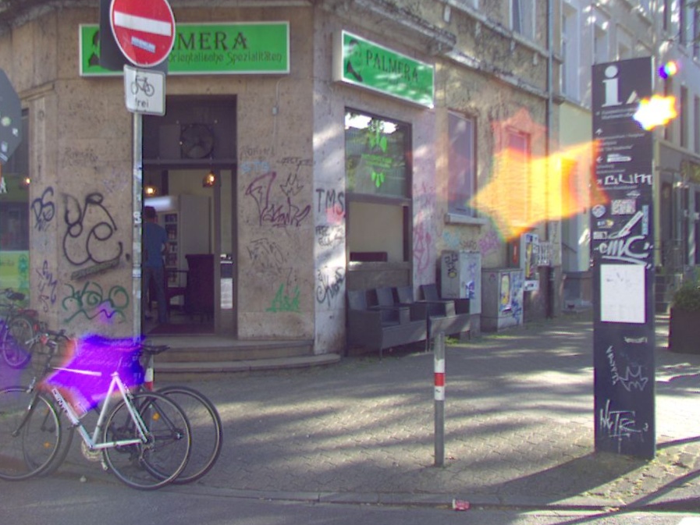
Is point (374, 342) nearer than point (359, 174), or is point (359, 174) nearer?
point (374, 342)

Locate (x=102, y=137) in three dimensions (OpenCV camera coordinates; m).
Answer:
(-2.94, -1.46, 8.95)

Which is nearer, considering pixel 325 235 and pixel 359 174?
pixel 325 235

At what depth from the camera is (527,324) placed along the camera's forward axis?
1499cm

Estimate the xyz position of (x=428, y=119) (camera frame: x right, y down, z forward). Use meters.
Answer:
(1.13, -2.06, 11.94)

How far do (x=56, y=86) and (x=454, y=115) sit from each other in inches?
260

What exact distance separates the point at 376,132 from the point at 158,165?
12.1 ft

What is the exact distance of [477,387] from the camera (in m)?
8.45

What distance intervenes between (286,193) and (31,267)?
3.35 metres

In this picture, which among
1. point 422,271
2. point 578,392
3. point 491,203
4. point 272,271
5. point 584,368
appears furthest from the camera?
point 491,203

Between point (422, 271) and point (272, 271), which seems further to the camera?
point (422, 271)

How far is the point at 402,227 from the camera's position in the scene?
11.6 m

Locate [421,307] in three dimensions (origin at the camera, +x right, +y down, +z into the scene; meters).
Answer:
(0.93, 0.59, 10.77)

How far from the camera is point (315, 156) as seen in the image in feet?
30.9

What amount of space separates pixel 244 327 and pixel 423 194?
3.80 metres

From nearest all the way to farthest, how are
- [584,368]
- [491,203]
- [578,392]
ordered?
[578,392] < [584,368] < [491,203]

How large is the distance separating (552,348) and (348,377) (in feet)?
13.5

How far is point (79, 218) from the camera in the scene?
8.91m

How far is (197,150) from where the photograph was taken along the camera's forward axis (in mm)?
9566

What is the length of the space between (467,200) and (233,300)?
458 centimetres

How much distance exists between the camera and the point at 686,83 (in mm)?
27936

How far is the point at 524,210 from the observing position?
52.1 feet

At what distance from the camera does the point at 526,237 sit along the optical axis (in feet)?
48.1
